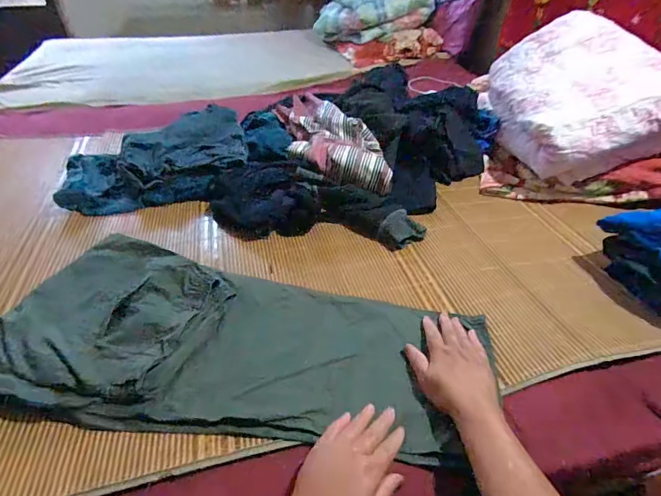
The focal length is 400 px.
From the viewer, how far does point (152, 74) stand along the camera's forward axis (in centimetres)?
174.4

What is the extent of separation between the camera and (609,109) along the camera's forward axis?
820 mm

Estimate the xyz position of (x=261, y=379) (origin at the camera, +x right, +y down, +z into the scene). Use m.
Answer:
(-0.090, 0.172, 0.519)

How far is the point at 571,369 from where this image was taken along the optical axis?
1.712ft

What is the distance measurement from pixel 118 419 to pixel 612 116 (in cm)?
101.3

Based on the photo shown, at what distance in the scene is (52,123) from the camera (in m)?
1.23

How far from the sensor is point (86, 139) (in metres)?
1.06

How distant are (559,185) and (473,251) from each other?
303mm

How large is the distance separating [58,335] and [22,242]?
29.4 cm

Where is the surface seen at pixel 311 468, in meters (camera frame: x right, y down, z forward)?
(-0.020, 0.228, 0.408)

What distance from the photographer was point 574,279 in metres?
0.69

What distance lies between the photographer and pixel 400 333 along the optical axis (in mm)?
590

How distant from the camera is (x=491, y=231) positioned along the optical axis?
0.80 metres

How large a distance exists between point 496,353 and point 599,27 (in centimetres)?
88.8

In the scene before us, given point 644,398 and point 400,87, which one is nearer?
point 644,398

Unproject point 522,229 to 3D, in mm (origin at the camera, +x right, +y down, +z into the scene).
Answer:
(392, -38, 806)

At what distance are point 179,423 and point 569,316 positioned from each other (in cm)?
58.0

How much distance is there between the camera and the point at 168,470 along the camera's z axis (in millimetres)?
426

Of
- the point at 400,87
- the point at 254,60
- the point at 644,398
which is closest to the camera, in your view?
the point at 644,398

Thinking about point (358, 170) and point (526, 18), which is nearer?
point (358, 170)

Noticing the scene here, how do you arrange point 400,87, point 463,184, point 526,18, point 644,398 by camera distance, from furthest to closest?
point 526,18
point 400,87
point 463,184
point 644,398

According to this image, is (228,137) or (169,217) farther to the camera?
(228,137)

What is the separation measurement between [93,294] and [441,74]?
152.2 centimetres
